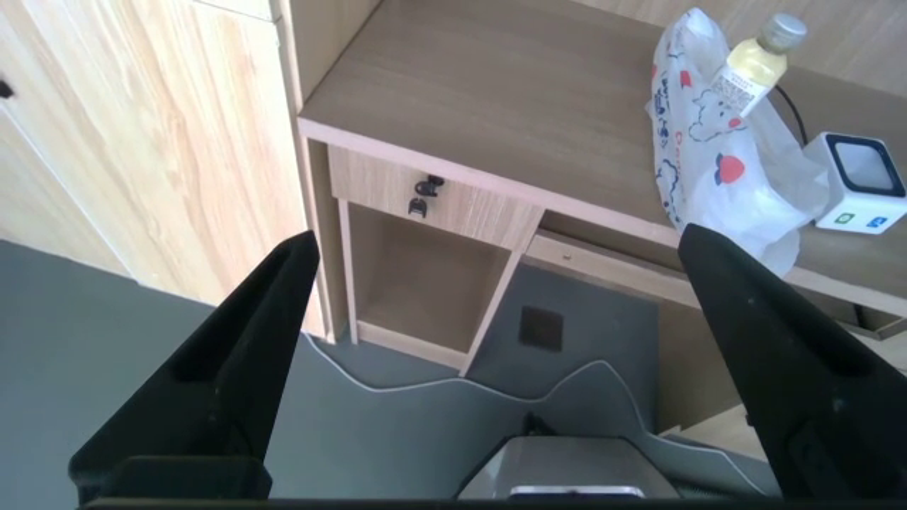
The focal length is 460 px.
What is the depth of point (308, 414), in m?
1.038
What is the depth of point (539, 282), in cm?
132.3
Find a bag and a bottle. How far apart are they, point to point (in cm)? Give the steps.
Bag: pixel (741, 184), depth ≈ 43.0 cm
Bottle: pixel (754, 68), depth ≈ 51.8 cm
Difference in the image plane ≈ 16.6 cm
Depth difference = 51.8 − 43.0 = 8.8 cm
Total distance = √(difference in the image plane² + depth difference²) = √(16.6² + 8.8²) = 18.8 cm
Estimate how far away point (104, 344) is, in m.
1.055
